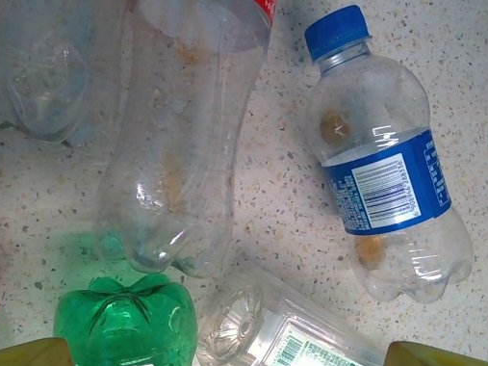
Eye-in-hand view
From the camera's view, which side of the green bottle at pixel (130, 336) should you push, left or right, to slide it away from the plastic bottle at pixel (370, 137)?

Right.

Measuring horizontal pixel position from the image's left edge, is the plastic bottle at pixel (370, 137) farther from that edge than the green bottle at pixel (130, 336)?

Yes.

